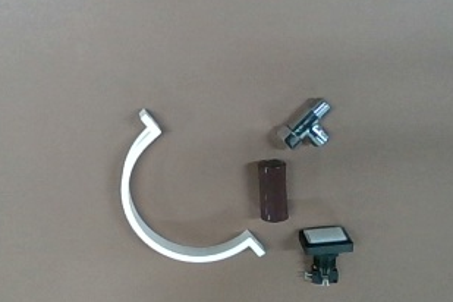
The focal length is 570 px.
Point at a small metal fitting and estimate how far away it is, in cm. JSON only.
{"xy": [305, 128], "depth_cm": 58.5}
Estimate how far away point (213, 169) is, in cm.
60.9
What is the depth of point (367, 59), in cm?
58.5
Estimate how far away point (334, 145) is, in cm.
60.5
